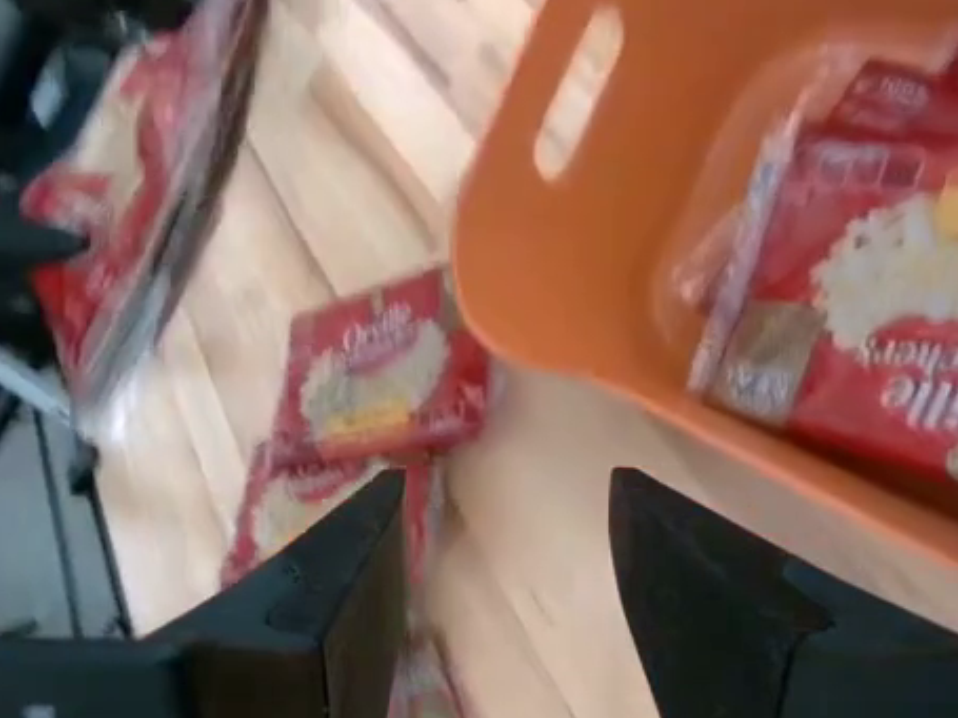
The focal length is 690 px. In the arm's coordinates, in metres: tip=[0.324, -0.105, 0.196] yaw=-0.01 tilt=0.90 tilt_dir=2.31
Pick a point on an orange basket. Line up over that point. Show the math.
Orange basket: at (563, 238)
Where the gripper would land: (827, 525)
Gap right in the picture ~ -0.060 m
Gap up in the picture ~ 0.106 m
Picture right, in the arm's axes = (cos(yaw), sin(yaw)) = (cos(-0.01), sin(-0.01)) = (1.000, -0.010)
Picture up, in the arm's axes = (-sin(yaw), cos(yaw)) = (0.010, 1.000)
Move = gap right * picture right + gap up * picture up = -0.060 * (1.000, -0.010) + 0.106 * (0.010, 1.000) = (-0.059, 0.107) m
New position = tip + move = (0.324, -0.105) + (-0.059, 0.107) = (0.265, 0.002) m
Distance to move = sqrt((-0.059)**2 + 0.107**2) = 0.122 m
Lined up already (within 0.02 m)? 0.122 >= 0.02, so no
